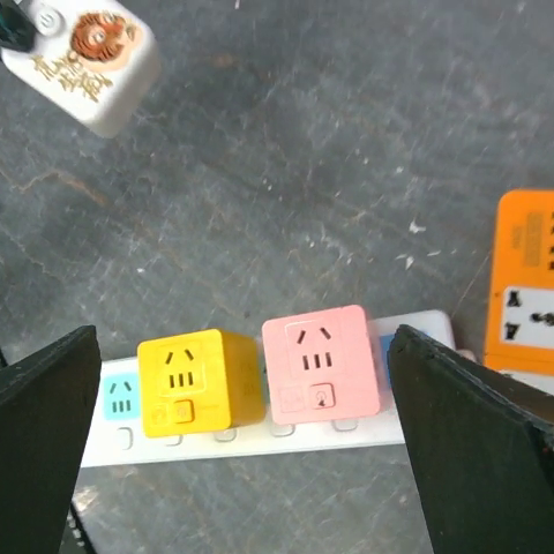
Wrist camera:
From the camera's point of view, which way should the gripper move to get away from the white power strip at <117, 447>, left or right?
Right
Asked to hand over the right-hand one of the two as seen in the picture, which would you give, the pink cube at <321, 364> or the white power strip?
The pink cube
